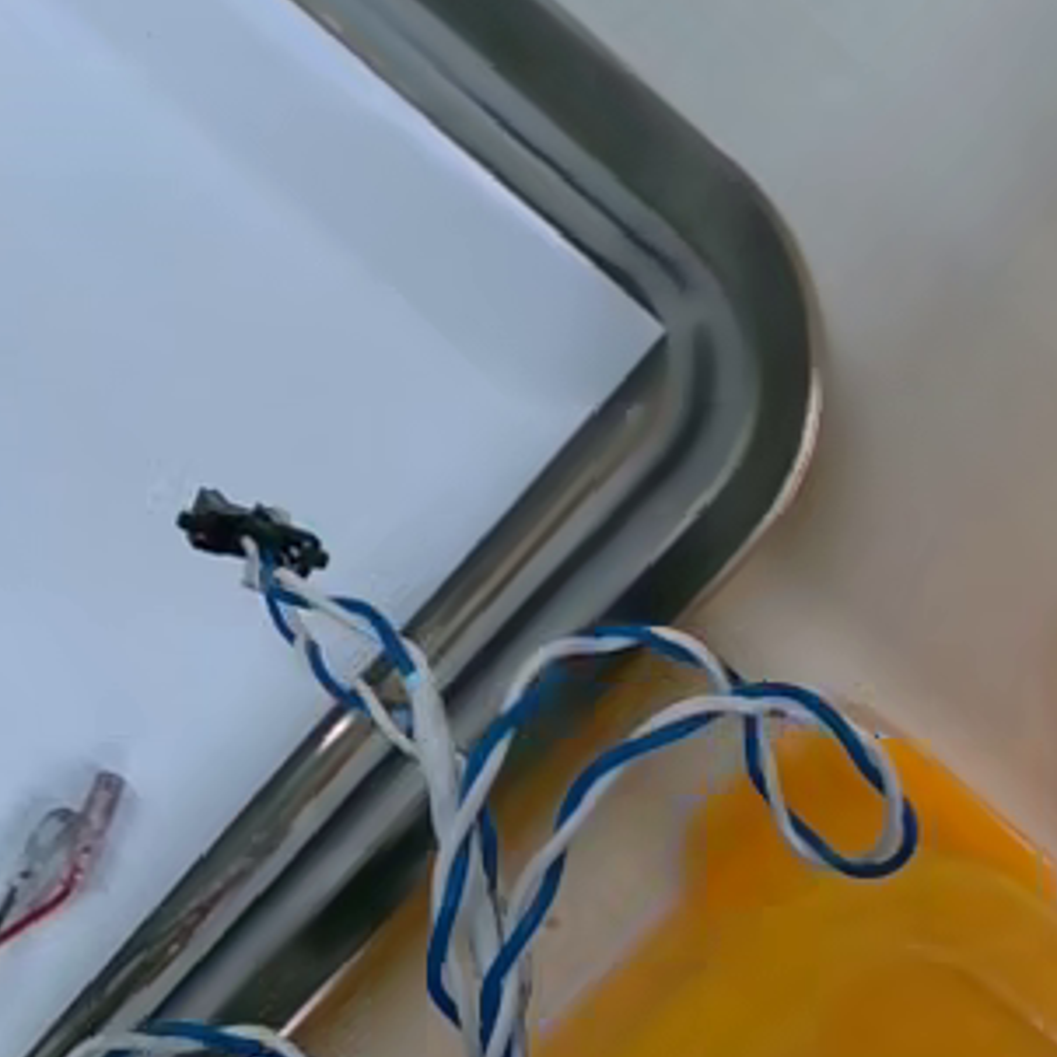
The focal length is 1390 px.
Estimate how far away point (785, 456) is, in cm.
20.0
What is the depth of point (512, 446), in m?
0.231
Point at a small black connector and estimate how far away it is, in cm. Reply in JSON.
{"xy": [208, 526], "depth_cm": 23.8}
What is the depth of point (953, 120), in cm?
21.8
